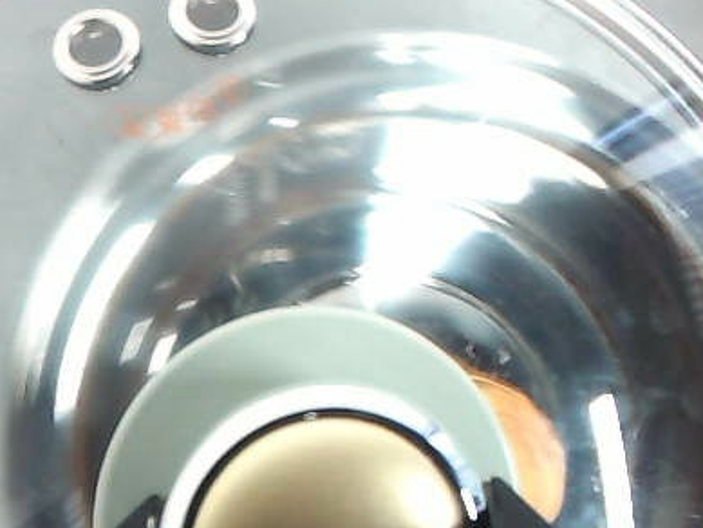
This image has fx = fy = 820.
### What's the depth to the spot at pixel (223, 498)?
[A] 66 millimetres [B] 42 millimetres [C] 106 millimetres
C

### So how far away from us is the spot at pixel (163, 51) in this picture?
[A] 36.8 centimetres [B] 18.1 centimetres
B

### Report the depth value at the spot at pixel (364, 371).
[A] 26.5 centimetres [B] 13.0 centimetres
B

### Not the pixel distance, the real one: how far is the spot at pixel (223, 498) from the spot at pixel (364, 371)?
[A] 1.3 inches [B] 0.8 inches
A

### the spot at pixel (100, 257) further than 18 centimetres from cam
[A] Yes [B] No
A

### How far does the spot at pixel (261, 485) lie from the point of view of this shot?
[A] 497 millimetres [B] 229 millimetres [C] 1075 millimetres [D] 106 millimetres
D

